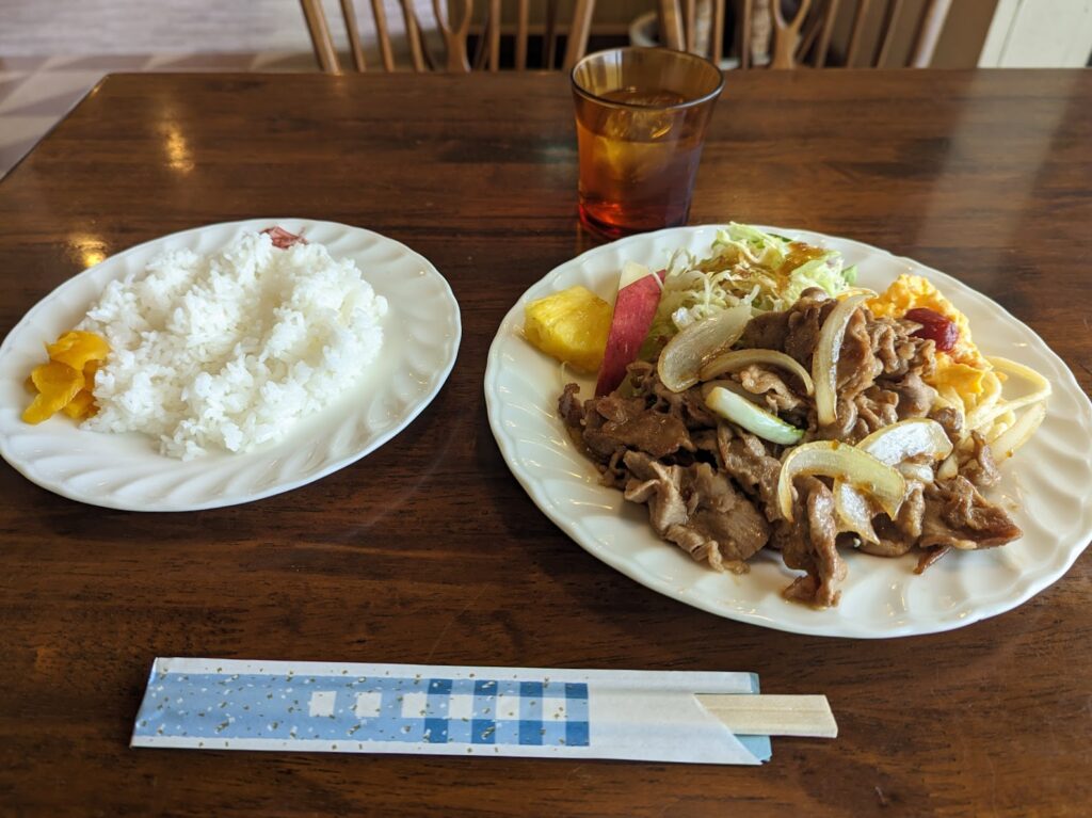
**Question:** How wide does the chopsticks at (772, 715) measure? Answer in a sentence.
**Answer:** Width-wise, the chopsticks at (772, 715) comes in at 1.2 centimetres.

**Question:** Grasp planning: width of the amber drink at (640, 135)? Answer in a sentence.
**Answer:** The amber drink at (640, 135) measures 6.3 centimetres across.

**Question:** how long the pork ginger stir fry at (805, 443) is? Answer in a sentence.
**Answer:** A ruler laid along the pork ginger stir fry at (805, 443) would read about 16.2 centimetres.

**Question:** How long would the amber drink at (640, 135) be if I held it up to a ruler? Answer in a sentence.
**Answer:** The real-world length of the amber drink at (640, 135) comes to approximately 9.4 centimetres.

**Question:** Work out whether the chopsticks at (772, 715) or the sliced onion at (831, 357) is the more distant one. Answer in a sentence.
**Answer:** Comparing the sliced onion at (831, 357) and the chopsticks at (772, 715), the more distant object is the sliced onion.

